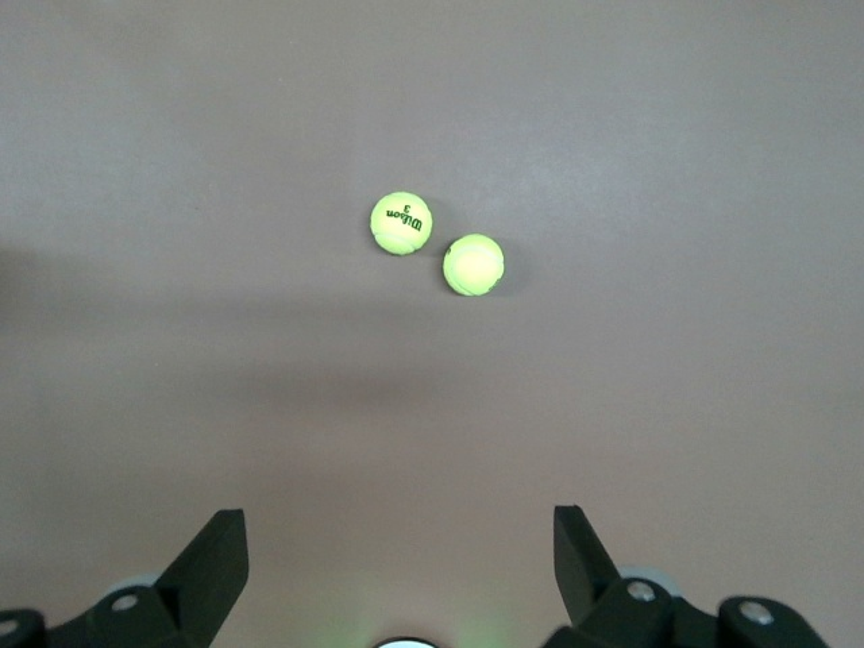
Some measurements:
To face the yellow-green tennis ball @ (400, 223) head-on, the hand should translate 2 centimeters left and 12 centimeters up.
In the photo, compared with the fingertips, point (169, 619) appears lower.
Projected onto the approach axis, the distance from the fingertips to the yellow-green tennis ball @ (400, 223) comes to 41 centimeters.
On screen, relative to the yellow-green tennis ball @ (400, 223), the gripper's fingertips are lower.
